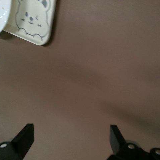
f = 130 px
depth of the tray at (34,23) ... 31.9 centimeters
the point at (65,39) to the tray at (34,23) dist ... 9.8 centimeters
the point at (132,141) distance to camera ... 28.4 centimeters
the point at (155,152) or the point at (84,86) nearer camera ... the point at (155,152)
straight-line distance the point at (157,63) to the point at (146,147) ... 18.1 centimeters
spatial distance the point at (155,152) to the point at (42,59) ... 30.9 centimeters
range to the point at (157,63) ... 22.1 centimeters
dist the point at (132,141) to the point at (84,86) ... 16.3 centimeters
